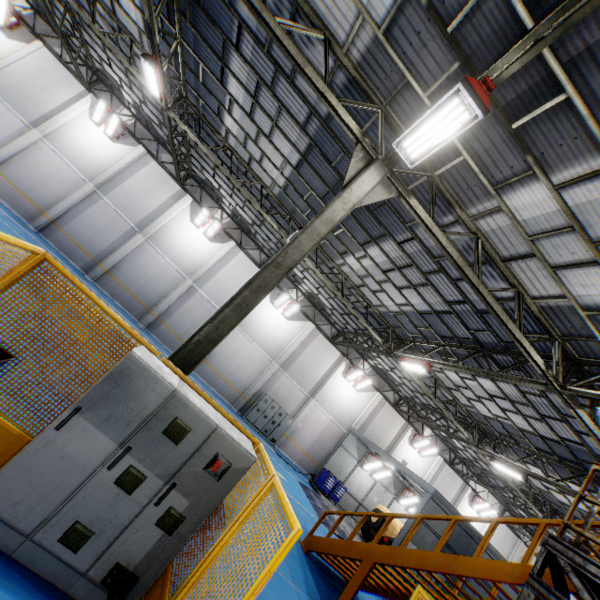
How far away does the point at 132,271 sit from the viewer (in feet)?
61.4

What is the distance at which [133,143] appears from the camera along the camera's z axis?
1909cm

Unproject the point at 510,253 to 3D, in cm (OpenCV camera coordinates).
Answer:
(521, -115, 743)

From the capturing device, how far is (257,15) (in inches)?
239

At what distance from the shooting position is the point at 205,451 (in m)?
3.66

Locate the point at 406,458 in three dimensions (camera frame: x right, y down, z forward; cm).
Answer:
(853, 1275, 2406)

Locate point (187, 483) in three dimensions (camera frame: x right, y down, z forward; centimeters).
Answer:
(-135, 218, 358)

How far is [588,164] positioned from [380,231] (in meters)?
5.71

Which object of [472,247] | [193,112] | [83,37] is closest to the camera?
[472,247]

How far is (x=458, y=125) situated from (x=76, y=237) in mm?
20628

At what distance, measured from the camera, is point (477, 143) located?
608 centimetres

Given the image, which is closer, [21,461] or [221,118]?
[21,461]

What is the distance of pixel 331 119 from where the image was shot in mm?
8273

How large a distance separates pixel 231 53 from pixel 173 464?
11.0 m

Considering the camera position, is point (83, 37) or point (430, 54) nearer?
point (430, 54)

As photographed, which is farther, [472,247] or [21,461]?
[472,247]

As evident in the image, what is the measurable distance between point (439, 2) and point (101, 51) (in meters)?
18.2

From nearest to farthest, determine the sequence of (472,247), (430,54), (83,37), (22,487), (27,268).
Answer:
(22,487), (27,268), (430,54), (472,247), (83,37)

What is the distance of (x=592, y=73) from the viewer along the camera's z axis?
14.1ft

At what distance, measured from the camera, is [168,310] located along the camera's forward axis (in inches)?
757

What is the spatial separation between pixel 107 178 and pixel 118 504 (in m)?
20.4

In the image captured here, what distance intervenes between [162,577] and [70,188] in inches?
831

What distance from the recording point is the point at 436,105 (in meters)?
4.57
